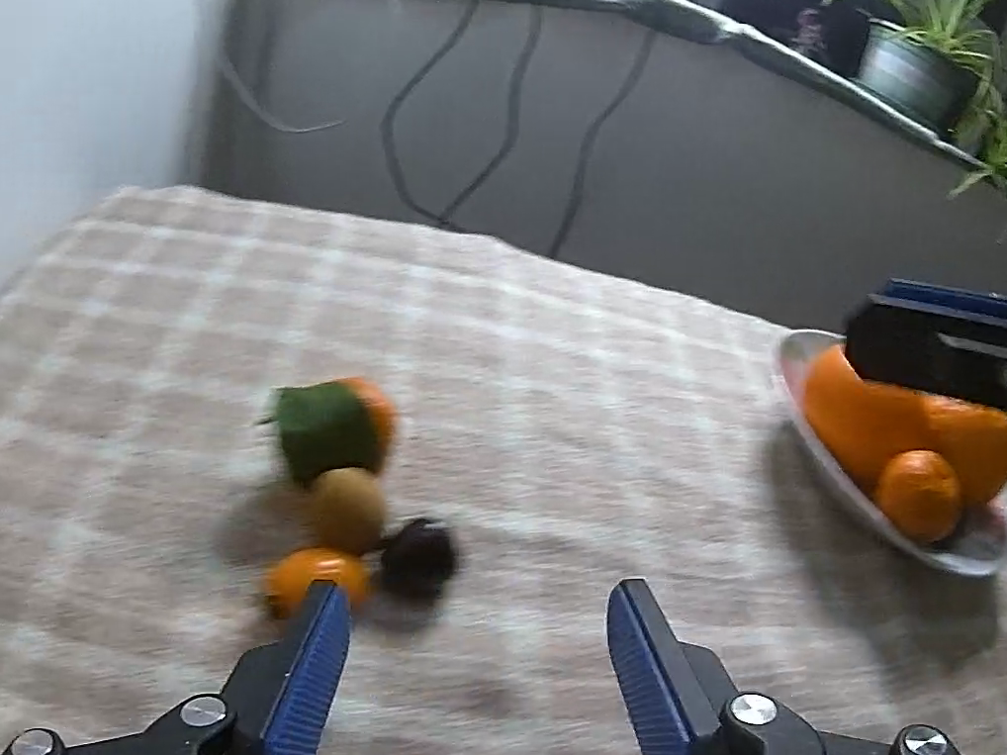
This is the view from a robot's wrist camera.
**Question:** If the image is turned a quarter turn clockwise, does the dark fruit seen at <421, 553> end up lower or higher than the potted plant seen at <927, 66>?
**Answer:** higher

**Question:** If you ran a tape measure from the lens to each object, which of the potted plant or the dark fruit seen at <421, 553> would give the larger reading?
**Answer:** the potted plant

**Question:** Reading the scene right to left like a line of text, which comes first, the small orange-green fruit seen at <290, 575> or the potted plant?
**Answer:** the potted plant

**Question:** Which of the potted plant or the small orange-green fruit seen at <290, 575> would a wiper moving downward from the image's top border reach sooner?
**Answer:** the potted plant

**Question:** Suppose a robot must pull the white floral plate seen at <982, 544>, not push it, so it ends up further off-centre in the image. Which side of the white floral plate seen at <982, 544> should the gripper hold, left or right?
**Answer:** right

